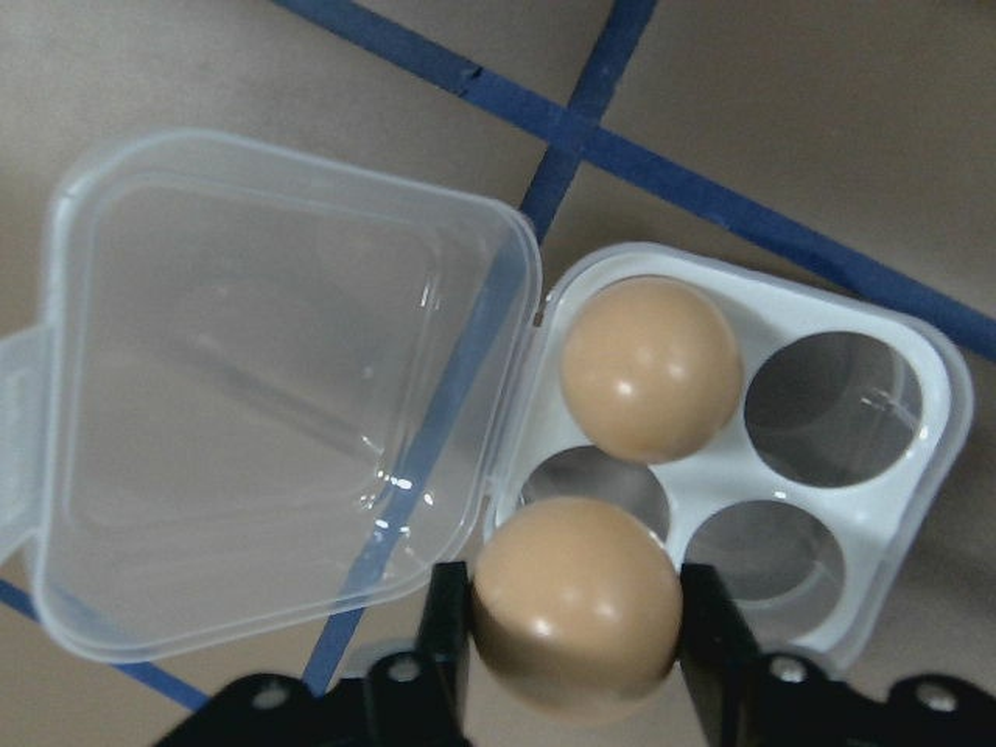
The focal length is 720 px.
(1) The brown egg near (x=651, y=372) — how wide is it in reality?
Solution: about 4.0 centimetres
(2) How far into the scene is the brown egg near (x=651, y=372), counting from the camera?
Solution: about 15.5 centimetres
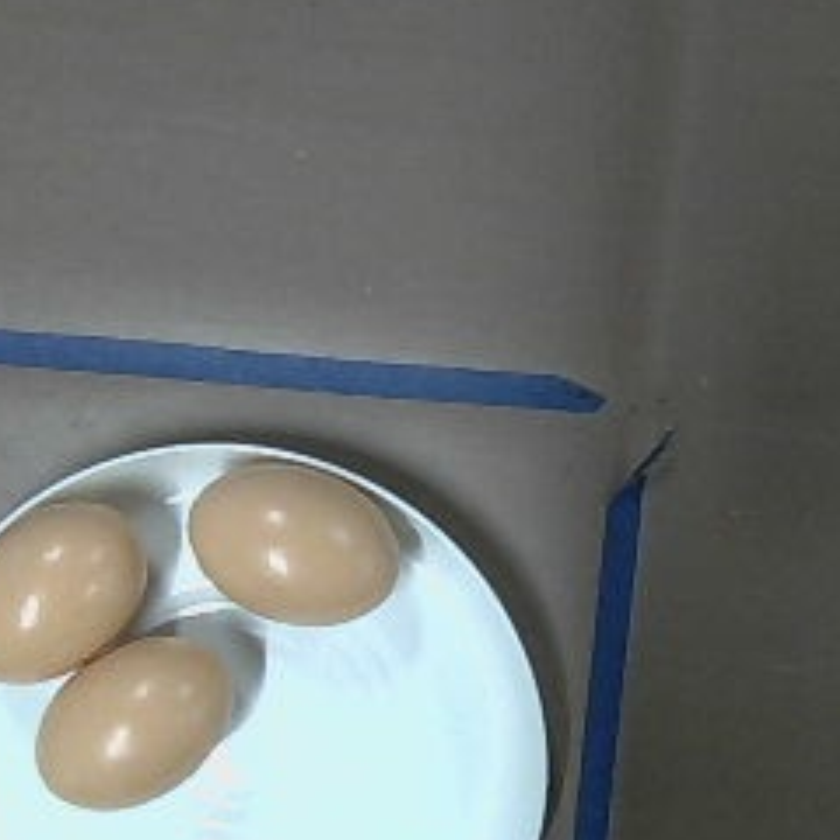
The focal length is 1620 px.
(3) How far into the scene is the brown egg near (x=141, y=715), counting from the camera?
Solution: about 43.1 centimetres
